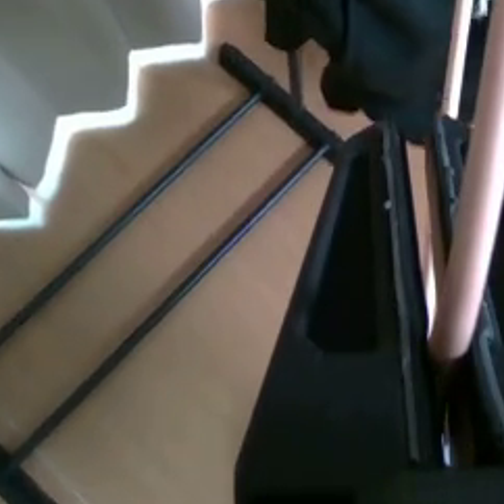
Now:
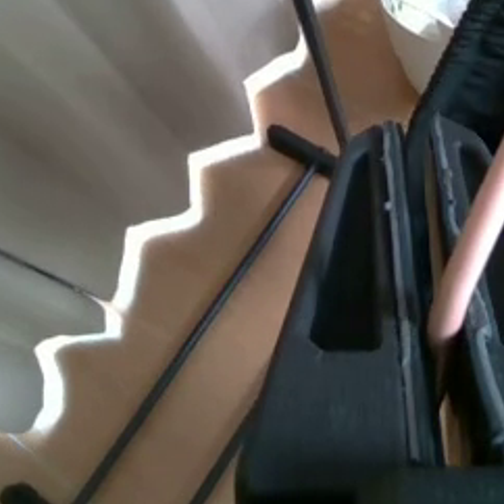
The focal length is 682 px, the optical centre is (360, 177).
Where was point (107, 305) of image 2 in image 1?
[30, 191]
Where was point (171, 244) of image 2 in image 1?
[101, 140]
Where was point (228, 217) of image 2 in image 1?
[162, 123]
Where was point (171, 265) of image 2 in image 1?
[99, 161]
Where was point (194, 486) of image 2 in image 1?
[84, 375]
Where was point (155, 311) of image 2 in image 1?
[76, 204]
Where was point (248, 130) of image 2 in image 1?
[195, 39]
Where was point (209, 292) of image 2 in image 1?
[130, 193]
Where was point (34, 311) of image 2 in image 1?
out of view
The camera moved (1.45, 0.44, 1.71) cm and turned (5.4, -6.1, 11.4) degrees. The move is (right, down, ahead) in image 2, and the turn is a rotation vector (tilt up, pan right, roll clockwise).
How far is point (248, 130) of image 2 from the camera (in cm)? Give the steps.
Same point in image 1: (195, 39)
Lens distortion: small
With the camera's turn undone = (195, 39) rotated by (-5.4, 6.1, -11.4) degrees = (255, 134)
Disparity in x = 255 − 248 = 7 px, too small to triangulate
Depth ≈ 129.6 cm
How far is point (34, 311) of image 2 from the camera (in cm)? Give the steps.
Same point in image 1: out of view, so can't triangulate
Depth ≈ 101.6 cm
